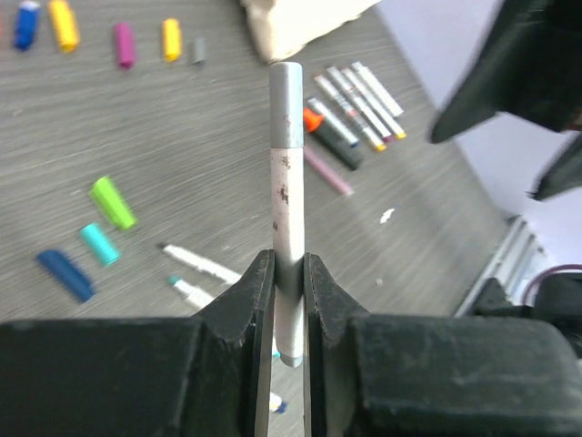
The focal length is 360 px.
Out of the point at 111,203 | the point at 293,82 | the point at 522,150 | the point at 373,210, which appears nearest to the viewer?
the point at 293,82

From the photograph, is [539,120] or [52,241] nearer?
[539,120]

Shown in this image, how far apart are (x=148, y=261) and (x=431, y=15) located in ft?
2.086

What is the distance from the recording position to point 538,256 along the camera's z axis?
649 millimetres

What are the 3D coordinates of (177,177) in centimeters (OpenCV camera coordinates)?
(-9.8, -3.6, 30.8)

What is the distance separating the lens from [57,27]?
0.287 meters

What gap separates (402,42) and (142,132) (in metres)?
0.558

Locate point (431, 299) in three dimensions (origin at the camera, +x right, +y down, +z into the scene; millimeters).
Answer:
(174, 99, 440)

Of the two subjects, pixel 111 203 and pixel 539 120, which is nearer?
pixel 539 120

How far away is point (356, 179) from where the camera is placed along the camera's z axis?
0.439 metres

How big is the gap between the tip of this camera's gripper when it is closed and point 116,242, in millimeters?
170

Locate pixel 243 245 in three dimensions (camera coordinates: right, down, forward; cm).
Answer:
(-4.3, 2.3, 32.1)

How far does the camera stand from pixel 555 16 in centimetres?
18.9

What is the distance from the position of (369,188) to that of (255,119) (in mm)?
167

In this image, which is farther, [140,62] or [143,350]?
[140,62]

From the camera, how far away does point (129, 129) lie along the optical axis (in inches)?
11.74

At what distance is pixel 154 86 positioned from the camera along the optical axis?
1.068ft

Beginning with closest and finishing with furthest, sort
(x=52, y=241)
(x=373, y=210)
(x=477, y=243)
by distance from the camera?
(x=52, y=241) < (x=373, y=210) < (x=477, y=243)

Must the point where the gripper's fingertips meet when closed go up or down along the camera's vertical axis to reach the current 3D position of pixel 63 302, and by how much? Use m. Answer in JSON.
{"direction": "down", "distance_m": 0.038}

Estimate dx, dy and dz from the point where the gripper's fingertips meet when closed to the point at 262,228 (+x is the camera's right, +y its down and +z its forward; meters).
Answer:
(-0.025, -0.008, 0.189)

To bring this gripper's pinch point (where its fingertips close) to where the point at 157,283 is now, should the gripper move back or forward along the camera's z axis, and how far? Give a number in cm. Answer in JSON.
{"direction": "forward", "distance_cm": 12.0}

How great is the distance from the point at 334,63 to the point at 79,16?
0.312 m

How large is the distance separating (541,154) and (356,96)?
36.4 centimetres

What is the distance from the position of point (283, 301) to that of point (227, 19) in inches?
15.10

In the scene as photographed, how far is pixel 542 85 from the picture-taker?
203 mm

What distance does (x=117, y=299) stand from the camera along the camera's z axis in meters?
0.251

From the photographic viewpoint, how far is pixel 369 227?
0.423 m
